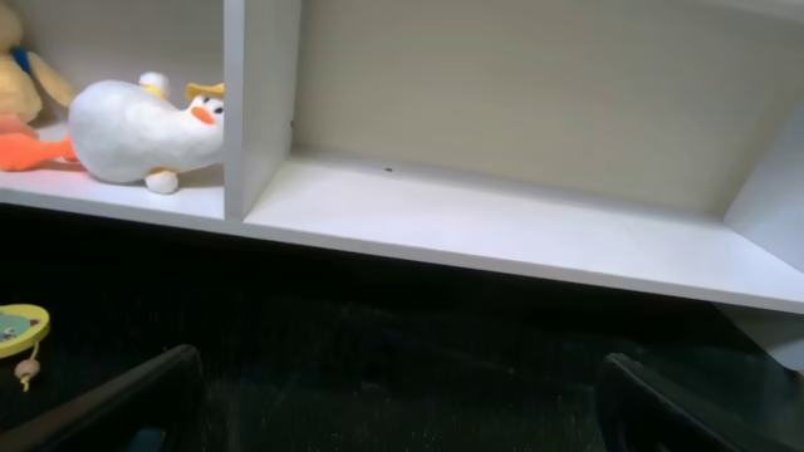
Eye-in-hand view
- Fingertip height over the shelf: 3.4 in
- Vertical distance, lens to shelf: 6.3 in
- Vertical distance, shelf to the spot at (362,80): 3.3 in
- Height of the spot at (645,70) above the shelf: 5.9 in
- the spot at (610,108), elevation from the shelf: 4.1 in
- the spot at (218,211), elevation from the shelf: 0.0 in
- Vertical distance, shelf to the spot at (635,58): 6.3 in
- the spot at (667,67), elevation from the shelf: 6.2 in
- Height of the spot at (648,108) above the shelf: 4.5 in
